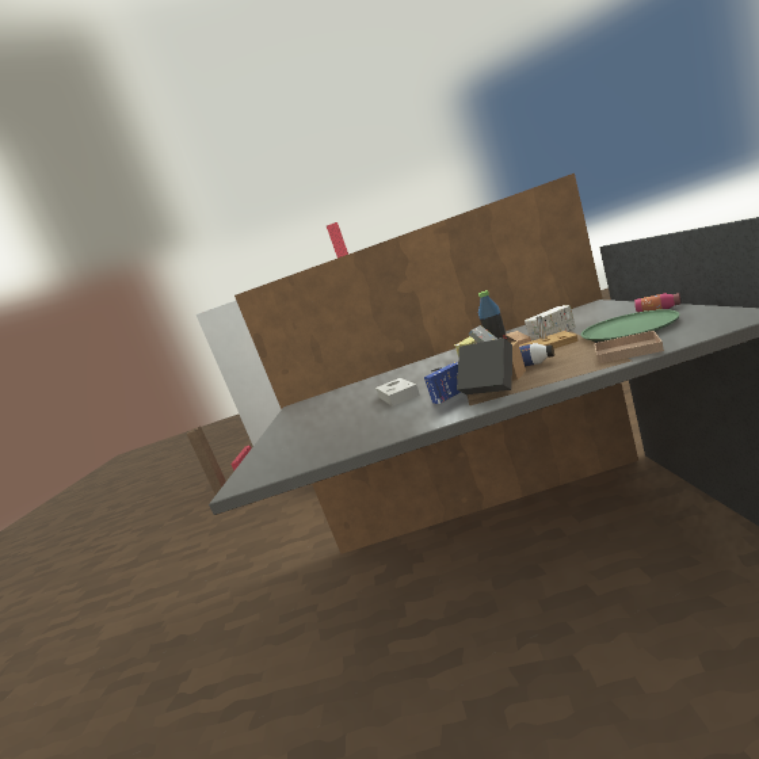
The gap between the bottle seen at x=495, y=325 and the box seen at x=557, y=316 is 6.6 centimetres.
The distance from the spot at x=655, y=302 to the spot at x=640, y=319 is 6.4 centimetres.
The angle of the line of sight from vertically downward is 78°.
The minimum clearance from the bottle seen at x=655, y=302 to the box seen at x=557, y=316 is 16.4 centimetres.
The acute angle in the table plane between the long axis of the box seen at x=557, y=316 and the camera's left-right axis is 19°.
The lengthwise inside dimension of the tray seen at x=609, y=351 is 11.7 centimetres.
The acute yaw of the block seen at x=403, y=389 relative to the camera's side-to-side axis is 74°.
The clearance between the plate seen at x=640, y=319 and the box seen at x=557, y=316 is 9.6 centimetres.
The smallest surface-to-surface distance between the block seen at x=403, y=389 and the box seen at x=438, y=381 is 10.6 centimetres.
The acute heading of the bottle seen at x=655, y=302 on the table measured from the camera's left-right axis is 38°.
